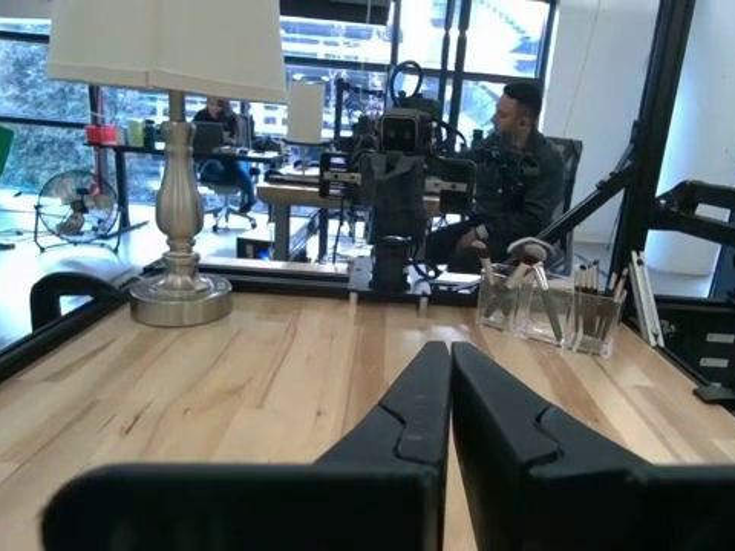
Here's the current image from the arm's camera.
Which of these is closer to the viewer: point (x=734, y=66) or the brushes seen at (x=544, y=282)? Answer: brushes seen at (x=544, y=282)
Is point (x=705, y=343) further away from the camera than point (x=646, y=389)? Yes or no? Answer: Yes
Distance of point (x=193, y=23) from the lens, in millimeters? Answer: 506
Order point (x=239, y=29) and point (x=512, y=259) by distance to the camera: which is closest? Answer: point (x=239, y=29)
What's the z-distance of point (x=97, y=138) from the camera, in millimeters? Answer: 3969
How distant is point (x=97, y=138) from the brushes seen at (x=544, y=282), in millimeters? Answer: 4177
